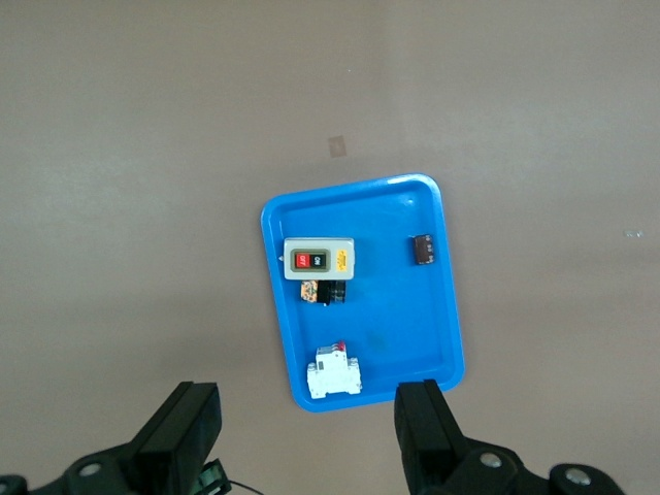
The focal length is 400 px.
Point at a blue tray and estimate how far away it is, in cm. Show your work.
Position in the image: (395, 322)
Edge pixels: (347, 185), (382, 400)
Apparent span = sqrt((382 - 347)**2 + (400 - 185)**2) = 218 px
Actual span ~ 32.7 cm
Depth = focal length * actual span / apparent span = 400 * 32.7 / 218 = 60.0 cm
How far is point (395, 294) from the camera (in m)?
0.620
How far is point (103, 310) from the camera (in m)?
0.621
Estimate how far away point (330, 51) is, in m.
0.587
